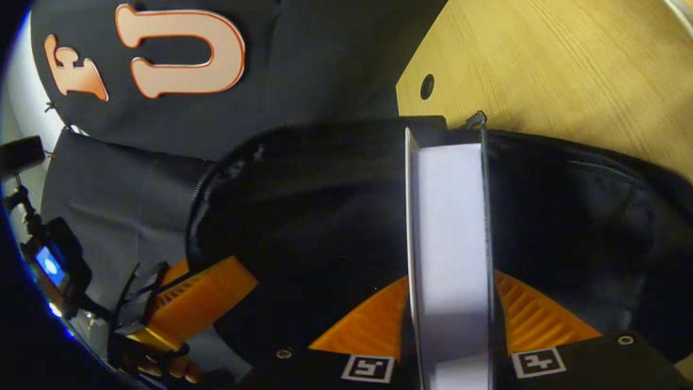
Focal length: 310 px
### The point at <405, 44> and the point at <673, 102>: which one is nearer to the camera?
the point at <673, 102>

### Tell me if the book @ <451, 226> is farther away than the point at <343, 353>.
yes

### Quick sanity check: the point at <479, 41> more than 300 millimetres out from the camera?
yes

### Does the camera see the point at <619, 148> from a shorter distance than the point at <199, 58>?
yes

